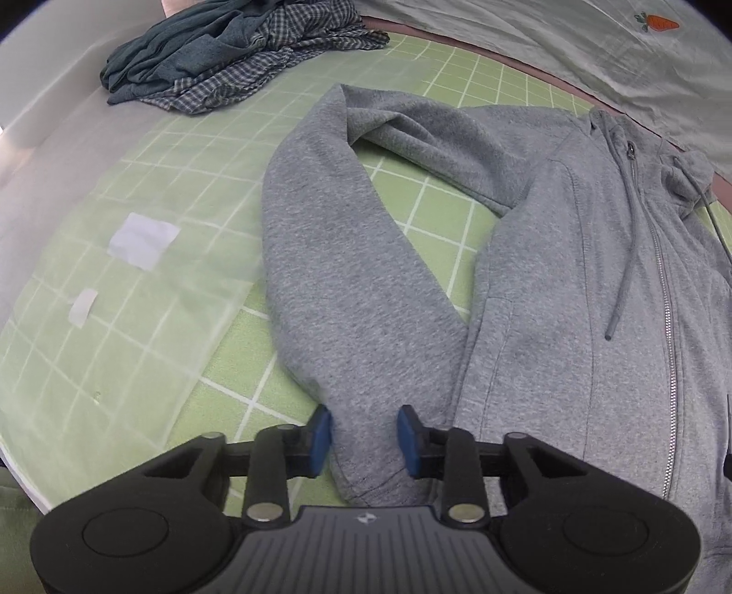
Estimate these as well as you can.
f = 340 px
As for the spot at (507, 220) and the spot at (177, 79), the farther away is the spot at (177, 79).
As the crow flies, the spot at (530, 487) to the spot at (599, 156) is 0.350 m.
Along the camera's viewing axis, the spot at (188, 318) is 0.182 m out.
